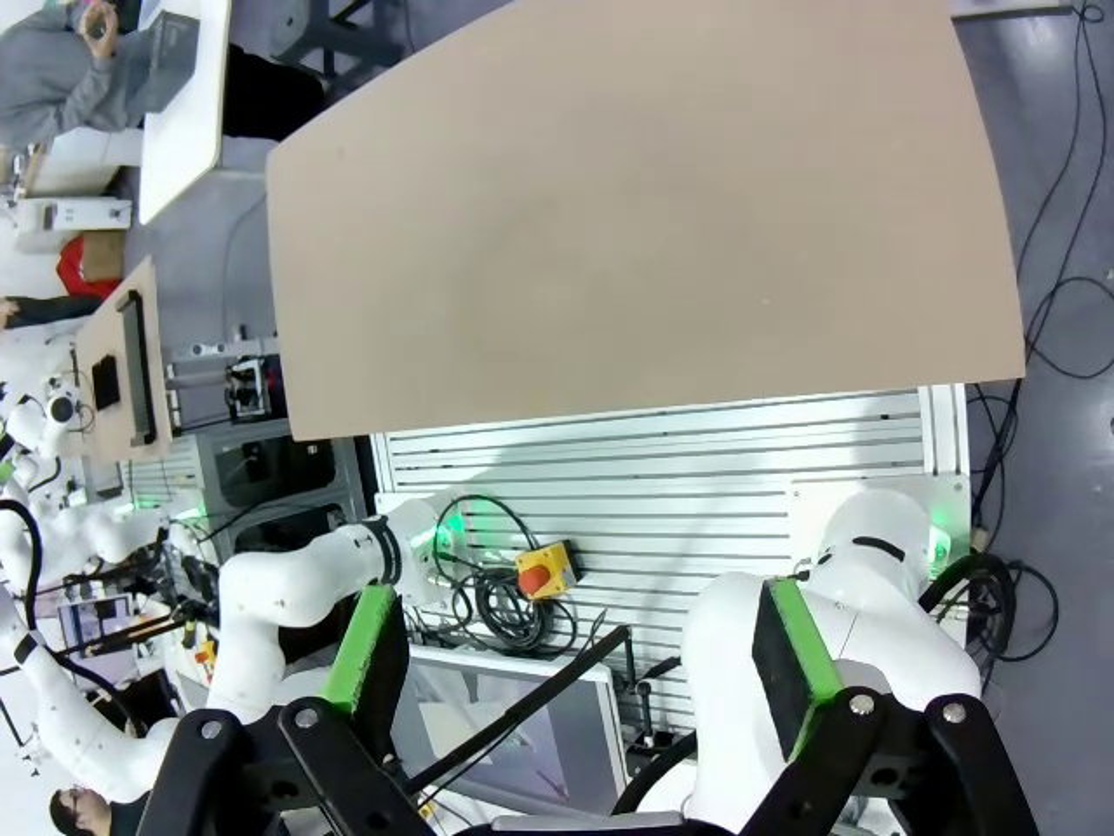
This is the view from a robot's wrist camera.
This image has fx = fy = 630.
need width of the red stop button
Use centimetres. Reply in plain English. I'd put it at 8.8 cm.
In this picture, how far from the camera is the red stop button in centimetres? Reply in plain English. I'd estimate 96.2 cm.
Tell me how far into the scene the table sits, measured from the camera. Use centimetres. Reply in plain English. It's about 70.2 cm away.
